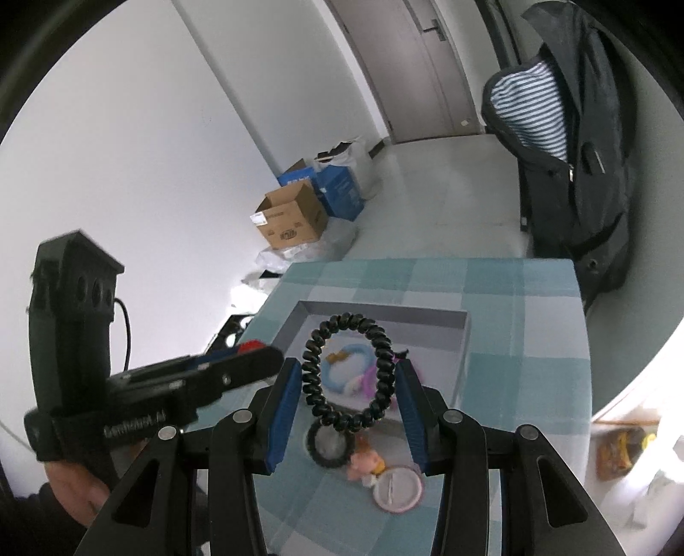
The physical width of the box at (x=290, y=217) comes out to 30.1 cm.
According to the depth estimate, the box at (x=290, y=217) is 103.5 cm from the camera.
